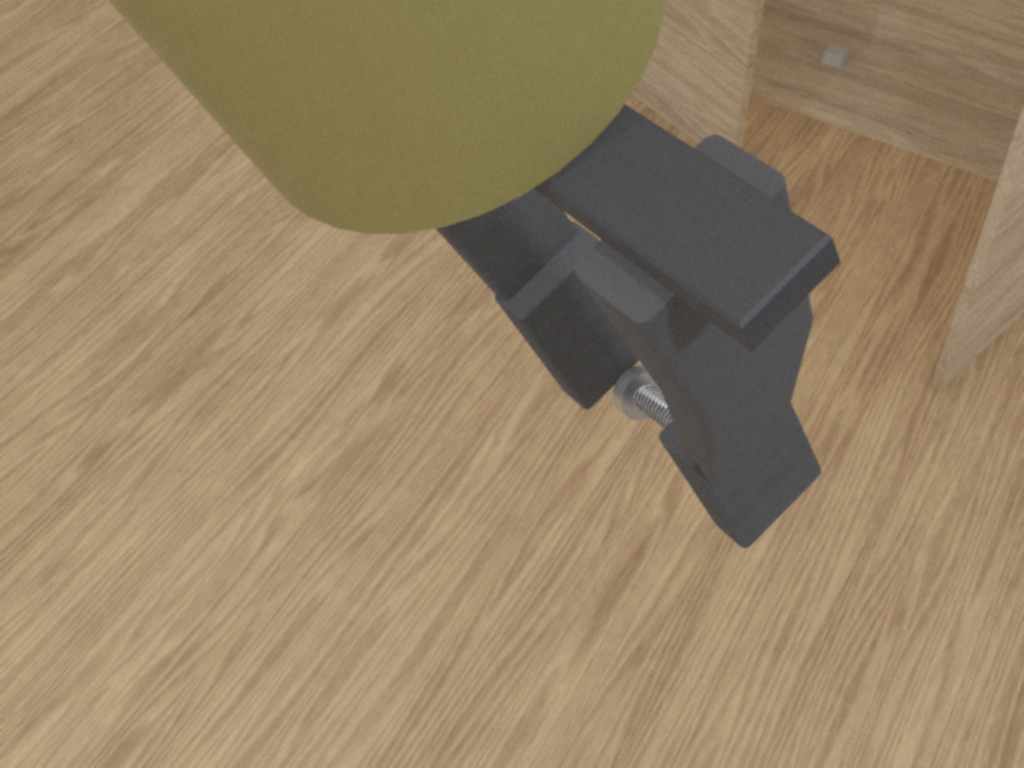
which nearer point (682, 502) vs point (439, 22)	point (439, 22)
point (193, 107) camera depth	1924 millimetres
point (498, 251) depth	251 millimetres
